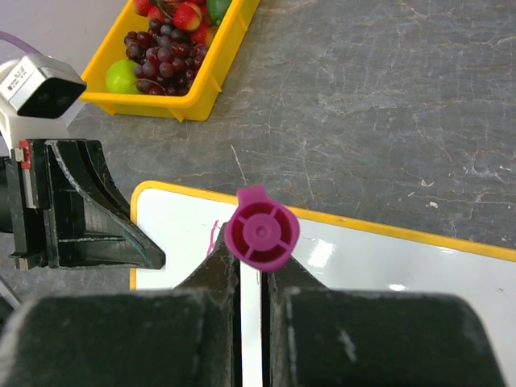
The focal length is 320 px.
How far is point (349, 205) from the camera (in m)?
0.343
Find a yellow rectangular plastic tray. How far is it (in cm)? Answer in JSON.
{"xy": [194, 106], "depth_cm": 43.3}
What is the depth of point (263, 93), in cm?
45.2
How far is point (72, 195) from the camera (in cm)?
24.4
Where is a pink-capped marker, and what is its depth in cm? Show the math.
Position in the image: (262, 229)
Endpoints: (233, 215), (295, 244)
Size in pixels = √((295 - 233)² + (244 - 215)²) = 68 px
Physical size ≈ 1.7 cm
Distance from the camera = focal length · physical size / size in pixels = 320 · 1.7 / 68 = 8.0 cm
